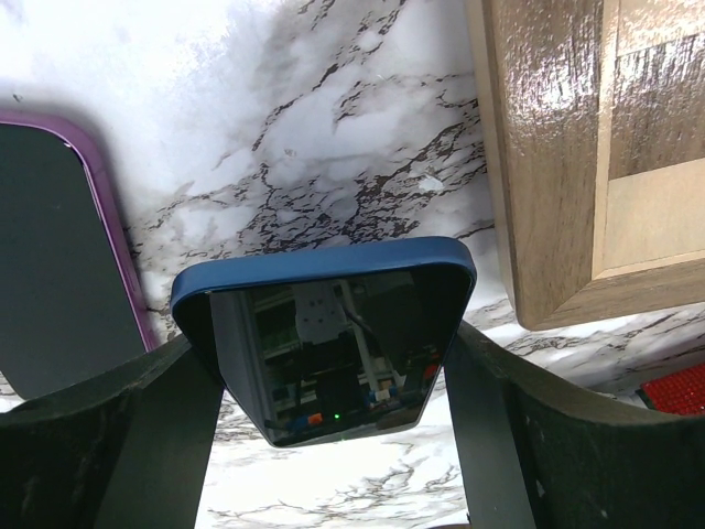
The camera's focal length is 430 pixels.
**Before grasping, the arm should get the purple case @ (55, 277) into the image centre. Should the camera yaw left or right?**
left

**If the photo were rotated a quarter turn counterclockwise, would the purple case @ (55, 277) end up nearer the top or bottom?**
bottom

